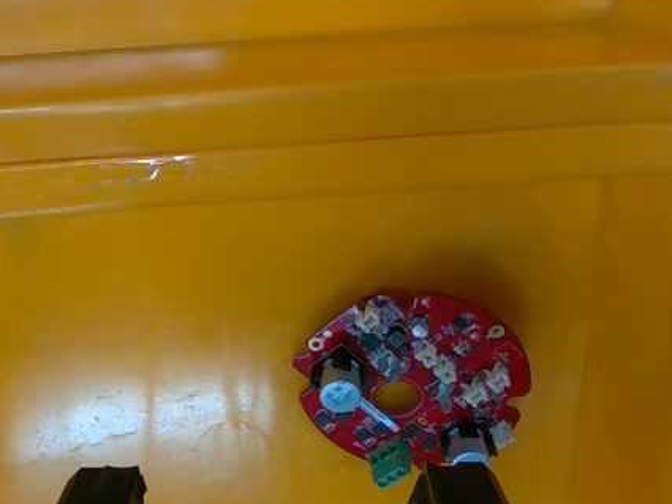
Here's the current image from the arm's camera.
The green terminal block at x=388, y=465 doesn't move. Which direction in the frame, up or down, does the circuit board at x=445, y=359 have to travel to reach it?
down

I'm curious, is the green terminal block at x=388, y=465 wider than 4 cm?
No

